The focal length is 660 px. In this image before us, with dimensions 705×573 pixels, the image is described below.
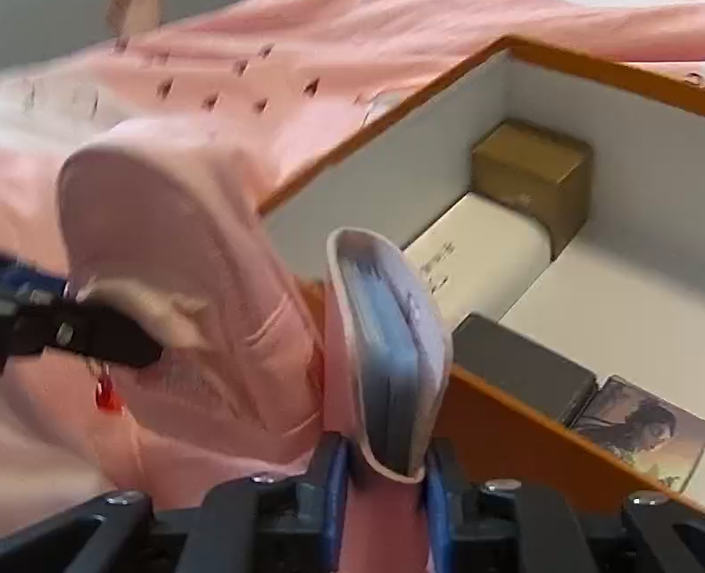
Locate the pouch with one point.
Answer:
[185, 244]

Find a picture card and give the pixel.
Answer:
(647,434)

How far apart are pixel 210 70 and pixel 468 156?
0.260m

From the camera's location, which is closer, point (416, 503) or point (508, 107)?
point (416, 503)

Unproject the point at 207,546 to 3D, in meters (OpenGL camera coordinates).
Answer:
(-0.018, -0.032, -0.077)

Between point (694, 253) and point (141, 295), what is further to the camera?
point (694, 253)

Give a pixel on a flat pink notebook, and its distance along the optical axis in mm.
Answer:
[391,336], 127 mm

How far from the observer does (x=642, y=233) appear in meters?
0.361

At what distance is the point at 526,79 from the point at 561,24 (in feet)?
0.586

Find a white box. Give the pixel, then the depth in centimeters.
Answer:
(479, 250), 35.3 centimeters

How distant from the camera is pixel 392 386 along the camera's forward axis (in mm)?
124

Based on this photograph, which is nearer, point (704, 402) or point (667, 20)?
point (704, 402)

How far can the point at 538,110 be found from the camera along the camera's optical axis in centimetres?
36.9

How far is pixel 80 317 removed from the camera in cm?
19.2

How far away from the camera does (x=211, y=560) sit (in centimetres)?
7.3

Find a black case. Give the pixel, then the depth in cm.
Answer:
(518, 365), 29.0 cm

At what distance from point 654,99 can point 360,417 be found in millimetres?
268

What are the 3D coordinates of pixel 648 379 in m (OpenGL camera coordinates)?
(0.145, -0.046, -0.301)

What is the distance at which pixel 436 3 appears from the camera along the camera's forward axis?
581 millimetres

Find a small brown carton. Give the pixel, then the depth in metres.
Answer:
(528, 168), 0.354 metres

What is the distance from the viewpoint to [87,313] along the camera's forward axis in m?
0.193

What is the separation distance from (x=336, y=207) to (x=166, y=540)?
23.9cm

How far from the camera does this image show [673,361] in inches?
12.04
